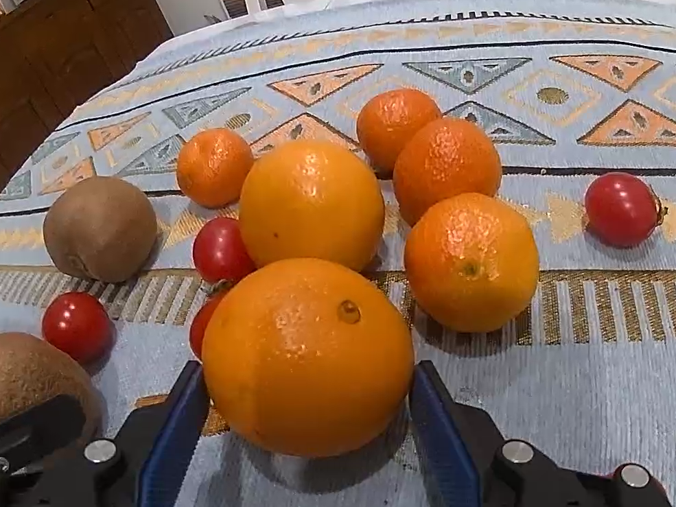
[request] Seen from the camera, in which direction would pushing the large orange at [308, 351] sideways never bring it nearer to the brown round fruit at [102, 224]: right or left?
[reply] Right
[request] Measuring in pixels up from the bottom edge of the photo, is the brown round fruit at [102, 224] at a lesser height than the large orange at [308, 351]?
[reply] No
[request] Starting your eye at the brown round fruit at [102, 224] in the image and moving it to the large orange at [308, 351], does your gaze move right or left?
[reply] Right
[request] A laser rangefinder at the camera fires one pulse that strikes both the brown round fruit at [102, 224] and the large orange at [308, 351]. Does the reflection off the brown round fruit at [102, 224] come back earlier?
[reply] No
